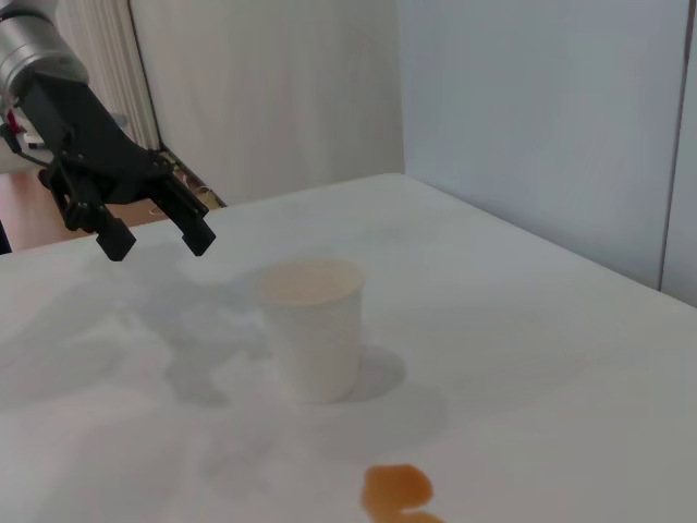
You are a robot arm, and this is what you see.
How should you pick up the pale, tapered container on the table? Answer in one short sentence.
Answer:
Grip it gently around its sides and keep it upright in case it holds something.
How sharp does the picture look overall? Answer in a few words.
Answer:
Somewhat soft and hazy
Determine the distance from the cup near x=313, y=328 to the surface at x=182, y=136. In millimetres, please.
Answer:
2427 mm
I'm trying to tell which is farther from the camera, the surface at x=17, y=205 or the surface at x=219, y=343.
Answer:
the surface at x=17, y=205
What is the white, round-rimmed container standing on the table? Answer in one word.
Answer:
Cup
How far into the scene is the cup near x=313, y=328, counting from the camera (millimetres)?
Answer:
404 mm
